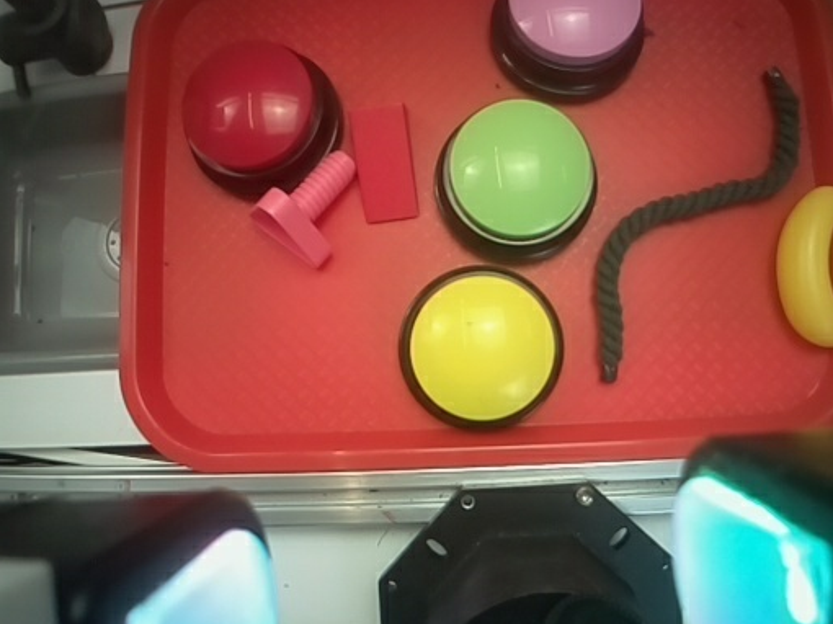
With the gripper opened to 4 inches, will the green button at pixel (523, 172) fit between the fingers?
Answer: Yes.
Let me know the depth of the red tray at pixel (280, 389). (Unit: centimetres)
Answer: 29.5 centimetres.
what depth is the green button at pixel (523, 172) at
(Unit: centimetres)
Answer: 27.2 centimetres.
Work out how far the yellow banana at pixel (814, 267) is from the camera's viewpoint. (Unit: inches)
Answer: 10.9 inches.
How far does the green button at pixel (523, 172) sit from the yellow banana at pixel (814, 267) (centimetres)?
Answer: 16.2 centimetres.
